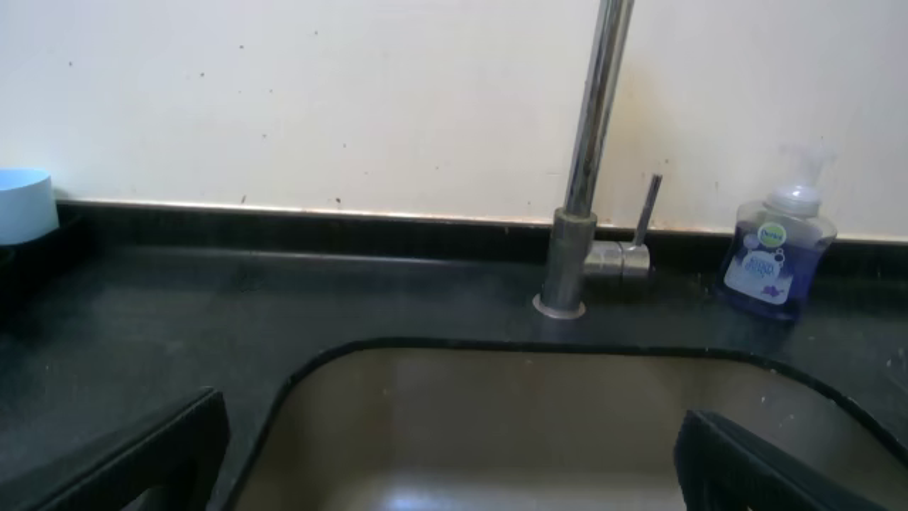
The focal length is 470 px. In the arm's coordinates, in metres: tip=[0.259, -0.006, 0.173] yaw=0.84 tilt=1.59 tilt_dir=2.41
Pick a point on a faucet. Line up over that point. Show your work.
Faucet: at (596, 158)
Where the gripper would land: below the image
Gap right in the image ≈ 0.111 m
Gap up in the image ≈ 0.300 m
Image right, in the arm's axes = (cos(yaw), sin(yaw)) = (cos(0.84), sin(0.84)) = (0.667, 0.745)
Image up, in the arm's axes = (-sin(yaw), cos(yaw)) = (-0.745, 0.667)
Move = gap right · image right + gap up · image up = 0.111 · (0.667, 0.745) + 0.300 · (-0.745, 0.667) = (-0.149, 0.283) m
Target = tip + move = (0.259, -0.006) + (-0.149, 0.283) = (0.110, 0.277) m
Distance to move = √((-0.149)² + 0.283²) = 0.320 m
Lined up to begin with (within 0.02 m)? 0.320 ≥ 0.02, so no
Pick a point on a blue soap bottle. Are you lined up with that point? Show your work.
Blue soap bottle: at (779, 256)
Where the gripper would land: below the image
Gap right in the image ≈ 0.300 m
Gap up in the image ≈ 0.316 m
Image right, in the arm's axes = (cos(yaw), sin(yaw)) = (cos(0.84), sin(0.84)) = (0.667, 0.745)
Image up, in the arm's axes = (-sin(yaw), cos(yaw)) = (-0.745, 0.667)
Move = gap right · image right + gap up · image up = 0.300 · (0.667, 0.745) + 0.316 · (-0.745, 0.667) = (-0.035, 0.434) m
Target = tip + move = (0.259, -0.006) + (-0.035, 0.434) = (0.224, 0.428) m
Distance to move = √((-0.035)² + 0.434²) = 0.435 m
Lined up (within 0.02 m)? 0.435 ≥ 0.02, so no
